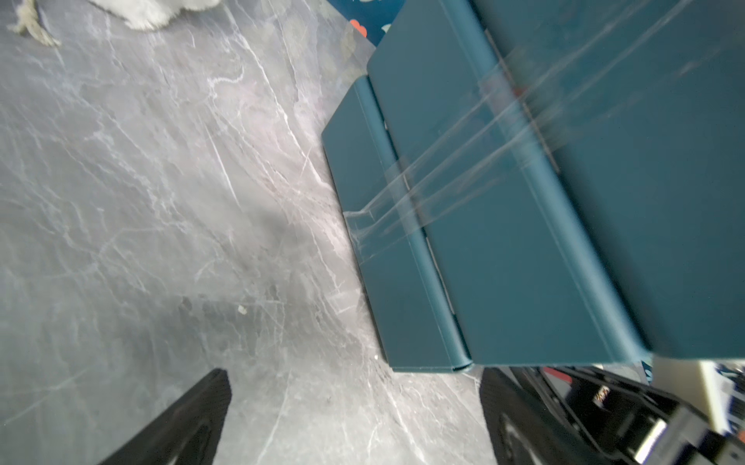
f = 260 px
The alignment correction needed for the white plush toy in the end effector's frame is 16 centimetres to the left and 14 centimetres up.
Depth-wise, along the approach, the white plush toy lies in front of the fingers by 17 centimetres.
